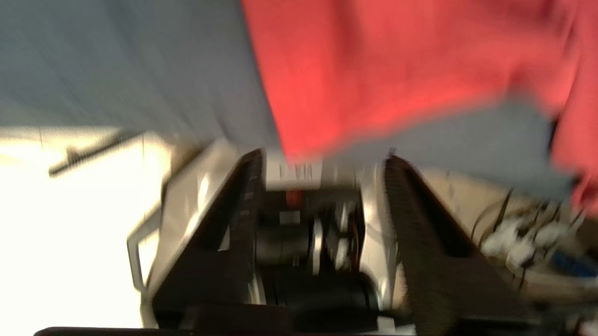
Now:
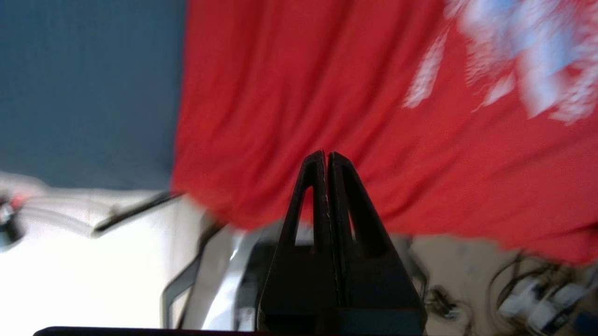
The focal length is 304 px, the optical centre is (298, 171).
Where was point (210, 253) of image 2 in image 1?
[172, 199]
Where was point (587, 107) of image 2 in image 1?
out of view
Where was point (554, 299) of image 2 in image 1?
[536, 237]
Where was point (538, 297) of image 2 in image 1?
[521, 234]
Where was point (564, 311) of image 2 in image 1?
[543, 247]
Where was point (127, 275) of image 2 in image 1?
[98, 218]
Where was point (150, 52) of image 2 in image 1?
out of view
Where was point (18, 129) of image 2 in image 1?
out of view
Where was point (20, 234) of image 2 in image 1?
out of view
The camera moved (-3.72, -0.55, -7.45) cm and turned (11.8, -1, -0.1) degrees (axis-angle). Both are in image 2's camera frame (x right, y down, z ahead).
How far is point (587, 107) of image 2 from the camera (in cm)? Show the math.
In image 1: out of view, so can't triangulate
Depth ≈ 25.7 cm
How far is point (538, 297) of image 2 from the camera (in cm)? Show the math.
In image 1: (521, 234)
Lens distortion: small
Without the rotation = (521, 234) rotated by (-11.8, 1, 0.1) degrees = (545, 305)
Disparity in y = 305 − 297 = 8 px, too small to triangulate
Depth ≈ 105.1 cm
